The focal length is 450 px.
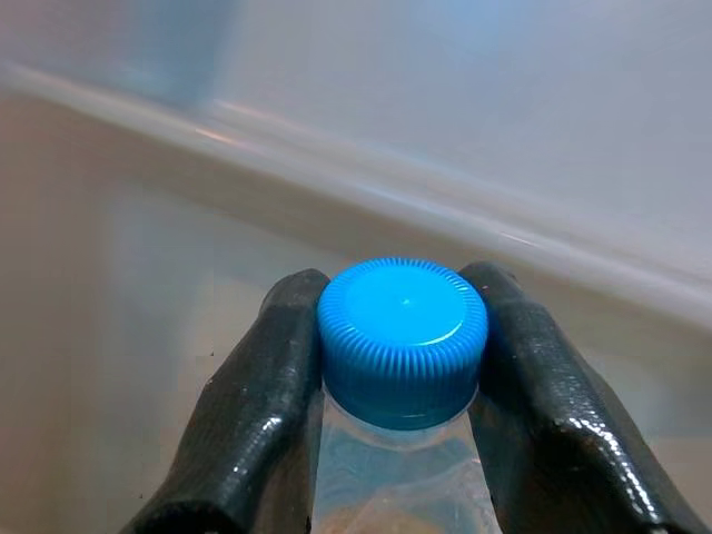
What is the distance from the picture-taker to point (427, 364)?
0.226 ft

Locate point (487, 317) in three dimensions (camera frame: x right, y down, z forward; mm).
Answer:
(23, 10, 78)

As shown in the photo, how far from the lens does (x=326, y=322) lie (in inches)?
2.95

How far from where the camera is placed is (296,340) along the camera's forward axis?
6.9 cm

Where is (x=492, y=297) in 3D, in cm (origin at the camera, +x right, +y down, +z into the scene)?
(2.4, 0.6, 7.9)

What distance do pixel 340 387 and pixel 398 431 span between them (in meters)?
0.013

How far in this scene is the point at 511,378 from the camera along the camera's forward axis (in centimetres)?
6.6

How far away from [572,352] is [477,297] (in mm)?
19

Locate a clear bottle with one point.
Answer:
(403, 473)

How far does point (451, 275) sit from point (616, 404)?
0.035 metres

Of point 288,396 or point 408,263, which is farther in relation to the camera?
point 408,263

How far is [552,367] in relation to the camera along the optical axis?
0.206 ft

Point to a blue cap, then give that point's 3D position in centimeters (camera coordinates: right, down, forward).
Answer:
[403,333], at (0.8, 1.2, 7.2)

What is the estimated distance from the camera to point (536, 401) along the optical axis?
61mm

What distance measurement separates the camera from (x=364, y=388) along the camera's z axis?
0.236 ft

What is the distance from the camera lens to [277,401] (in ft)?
0.197

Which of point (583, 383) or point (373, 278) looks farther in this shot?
point (373, 278)
